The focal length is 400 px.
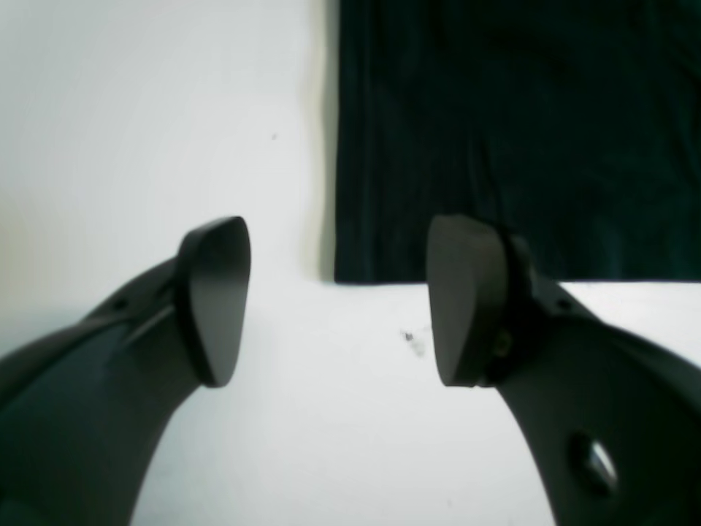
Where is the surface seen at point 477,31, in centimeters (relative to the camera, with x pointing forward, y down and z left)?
(22.6, -13.1, -7.2)

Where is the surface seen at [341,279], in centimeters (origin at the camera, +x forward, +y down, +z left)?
(18.5, 0.8, 0.4)

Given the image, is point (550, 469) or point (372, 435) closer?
point (550, 469)

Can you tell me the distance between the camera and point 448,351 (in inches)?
3.63

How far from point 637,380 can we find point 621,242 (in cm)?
18.1

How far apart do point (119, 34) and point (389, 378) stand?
224 millimetres

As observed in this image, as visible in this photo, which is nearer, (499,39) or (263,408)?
(263,408)

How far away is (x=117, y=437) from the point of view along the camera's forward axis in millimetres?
69

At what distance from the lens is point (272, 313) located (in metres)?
0.180

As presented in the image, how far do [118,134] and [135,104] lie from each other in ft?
0.060

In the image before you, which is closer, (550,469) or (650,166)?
(550,469)

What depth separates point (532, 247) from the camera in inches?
7.86

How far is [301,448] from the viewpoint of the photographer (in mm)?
167

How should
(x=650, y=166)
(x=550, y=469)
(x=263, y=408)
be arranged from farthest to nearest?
(x=650, y=166) → (x=263, y=408) → (x=550, y=469)

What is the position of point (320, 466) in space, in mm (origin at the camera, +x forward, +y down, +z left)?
(166, 86, 13)

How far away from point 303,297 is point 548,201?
136mm

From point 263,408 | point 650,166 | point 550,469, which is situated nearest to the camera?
point 550,469

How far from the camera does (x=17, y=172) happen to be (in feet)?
0.614

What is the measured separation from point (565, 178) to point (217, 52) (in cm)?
19.6

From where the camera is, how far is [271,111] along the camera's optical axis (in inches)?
8.06

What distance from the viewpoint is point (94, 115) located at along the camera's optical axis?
0.197 meters

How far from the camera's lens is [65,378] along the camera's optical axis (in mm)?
58

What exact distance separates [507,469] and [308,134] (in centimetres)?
18.2
